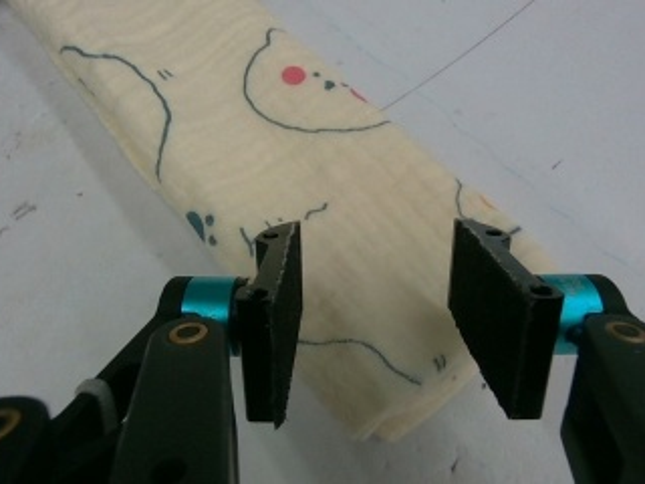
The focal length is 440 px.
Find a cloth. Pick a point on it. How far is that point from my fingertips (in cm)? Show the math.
Where the fingertips would meet: at (366, 267), depth: about 11.2 cm
Cloth: at (259, 144), depth: about 13.3 cm
Ahead = object depth - fingertip depth = 13.3 - 11.2 = 2.1 cm
Right of the fingertips: about -3.1 cm
Down from the fingertips: about -3.6 cm
Straight-line distance = sqrt(ahead^2 + right^2 + down^2) = sqrt(2.1^2 + (-3.1)^2 + (-3.6)^2) = 5.2 cm
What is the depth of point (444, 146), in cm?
15.1
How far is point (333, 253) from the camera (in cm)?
11.7
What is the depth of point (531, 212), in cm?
13.9
